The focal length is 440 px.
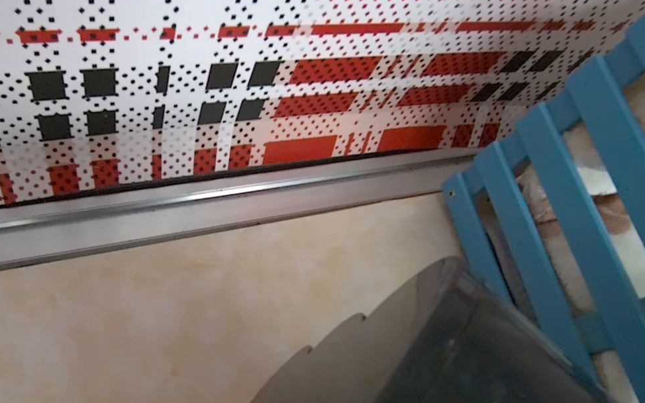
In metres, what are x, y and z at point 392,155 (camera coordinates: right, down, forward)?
(0.059, -0.037, 0.459)

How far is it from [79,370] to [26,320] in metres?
0.045

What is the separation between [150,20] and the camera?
0.798 feet

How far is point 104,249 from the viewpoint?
288mm

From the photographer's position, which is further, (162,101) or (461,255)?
(461,255)

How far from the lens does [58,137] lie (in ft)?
0.908

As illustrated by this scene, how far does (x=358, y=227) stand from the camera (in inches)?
14.69

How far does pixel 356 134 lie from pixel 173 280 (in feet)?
0.699

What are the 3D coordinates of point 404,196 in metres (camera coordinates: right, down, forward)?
(0.066, -0.001, 0.421)

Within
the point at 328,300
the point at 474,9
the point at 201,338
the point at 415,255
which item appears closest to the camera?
the point at 201,338

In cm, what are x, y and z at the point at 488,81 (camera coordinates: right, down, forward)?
(13.2, -9.0, 44.4)

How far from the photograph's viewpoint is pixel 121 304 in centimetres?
26.5

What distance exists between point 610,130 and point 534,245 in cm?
7.7

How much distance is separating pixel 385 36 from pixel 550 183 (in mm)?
139

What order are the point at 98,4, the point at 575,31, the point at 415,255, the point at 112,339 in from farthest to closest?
the point at 575,31
the point at 415,255
the point at 112,339
the point at 98,4

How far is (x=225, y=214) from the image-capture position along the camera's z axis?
1.136 ft

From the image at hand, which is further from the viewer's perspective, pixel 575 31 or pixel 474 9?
pixel 575 31

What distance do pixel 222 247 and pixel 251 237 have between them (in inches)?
0.94

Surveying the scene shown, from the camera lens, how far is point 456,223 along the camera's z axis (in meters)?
0.401

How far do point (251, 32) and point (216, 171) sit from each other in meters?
0.121

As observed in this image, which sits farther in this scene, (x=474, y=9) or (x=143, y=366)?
(x=474, y=9)

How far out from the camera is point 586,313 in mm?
318

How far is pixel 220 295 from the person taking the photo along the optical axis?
11.68 inches
